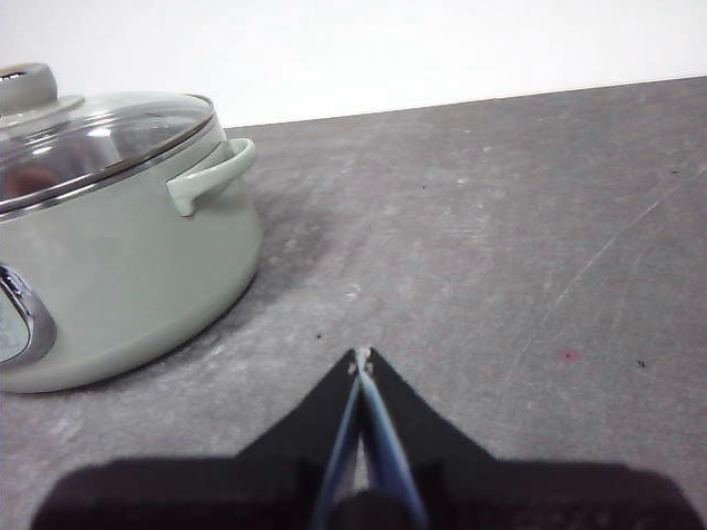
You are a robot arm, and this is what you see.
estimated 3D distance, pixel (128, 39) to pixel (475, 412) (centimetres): 86.3
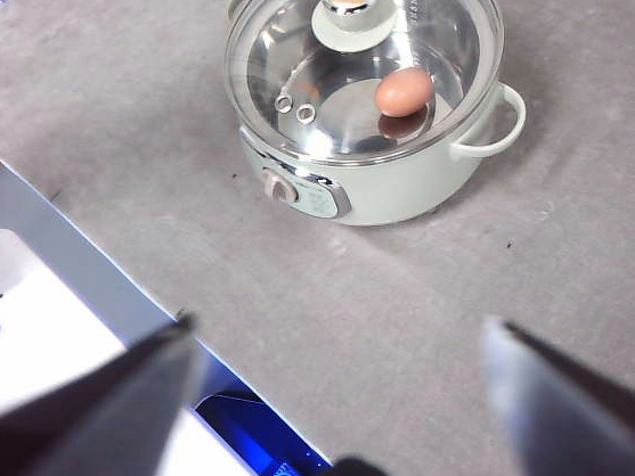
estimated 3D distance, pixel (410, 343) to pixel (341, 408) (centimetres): 8.5
